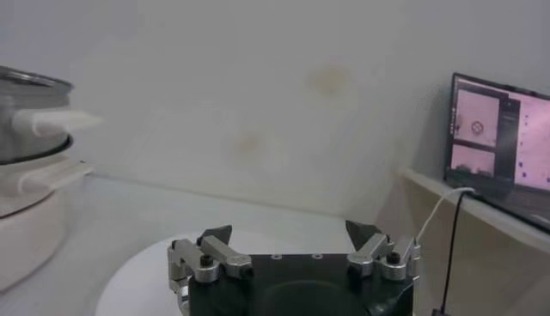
Prompt: depth of the screen at <503, 142>
Response: 65.6 centimetres

Prompt: What's the depth to point <393, 164>?
Response: 72.0 centimetres

Prompt: distance camera point <310, 149>
Response: 68.6 centimetres

Prompt: What's the depth to point <292, 179>?
Response: 69.7 centimetres

Prompt: Estimate the distance between the camera and point <42, 205>.
Response: 32.2 centimetres

Prompt: From the camera, how far is point <7, 207>?
Response: 27.8 centimetres

Prompt: How long would a straight line from point <393, 164> to the screen at <503, 142> be?
Response: 24.8 centimetres

